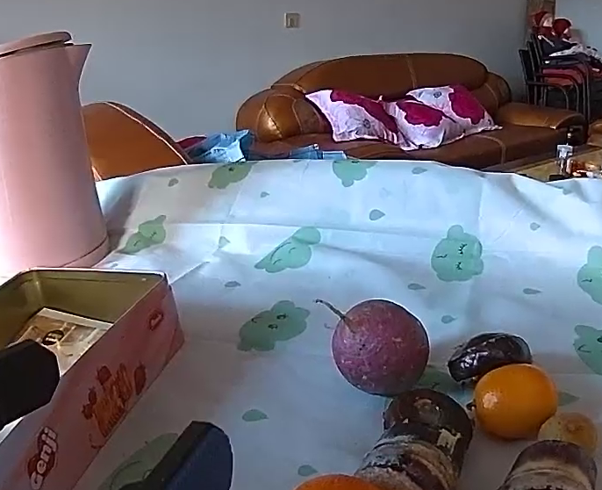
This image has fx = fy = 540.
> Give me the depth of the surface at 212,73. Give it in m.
Depth: 2.792 m.
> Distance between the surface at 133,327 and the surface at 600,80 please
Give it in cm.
Best guess: 414.9 cm.
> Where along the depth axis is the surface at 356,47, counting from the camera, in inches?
I'd estimate 128.4 in.
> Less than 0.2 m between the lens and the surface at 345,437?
no
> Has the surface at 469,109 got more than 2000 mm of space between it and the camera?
yes
